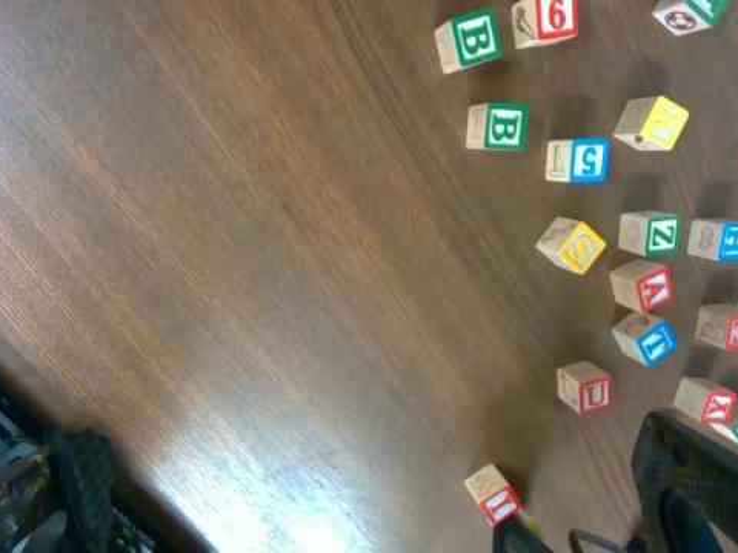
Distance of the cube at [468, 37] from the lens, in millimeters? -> 319
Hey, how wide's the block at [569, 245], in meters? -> 0.041
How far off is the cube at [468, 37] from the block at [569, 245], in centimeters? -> 16.4
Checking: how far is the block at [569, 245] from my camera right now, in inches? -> 14.6
